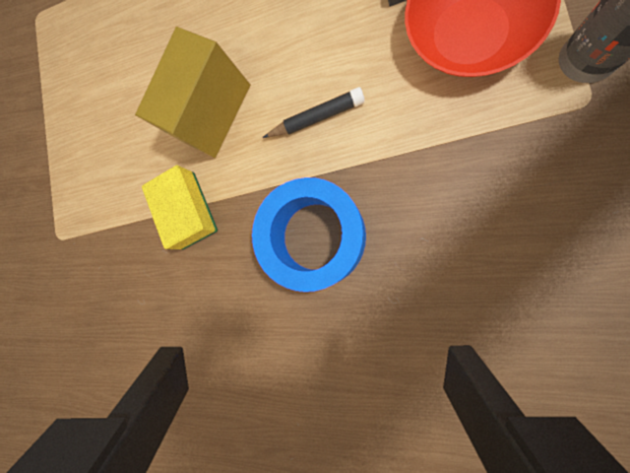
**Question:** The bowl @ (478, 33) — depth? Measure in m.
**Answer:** 0.332 m

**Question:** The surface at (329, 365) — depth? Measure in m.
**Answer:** 0.352 m

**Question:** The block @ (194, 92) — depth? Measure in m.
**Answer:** 0.319 m

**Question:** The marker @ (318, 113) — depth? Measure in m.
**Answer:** 0.354 m

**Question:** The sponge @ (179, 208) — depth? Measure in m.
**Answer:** 0.366 m

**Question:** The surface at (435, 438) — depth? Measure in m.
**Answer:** 0.323 m

